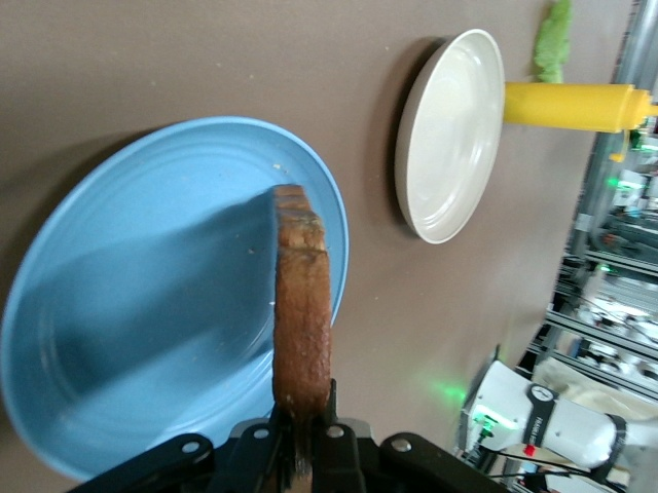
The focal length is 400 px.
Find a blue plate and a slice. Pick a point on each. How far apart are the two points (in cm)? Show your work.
Blue plate: at (123, 308), depth ≈ 19.0 cm
Slice: at (302, 308), depth ≈ 12.9 cm
Gap in the image plane ≈ 9.1 cm
Depth gap = 19.0 − 12.9 = 6.1 cm
Total distance = √(gap in the image plane² + depth gap²) = √(9.1² + 6.1²) = 11.0 cm
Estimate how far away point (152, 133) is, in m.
0.185
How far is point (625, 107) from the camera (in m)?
0.388
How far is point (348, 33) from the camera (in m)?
0.262
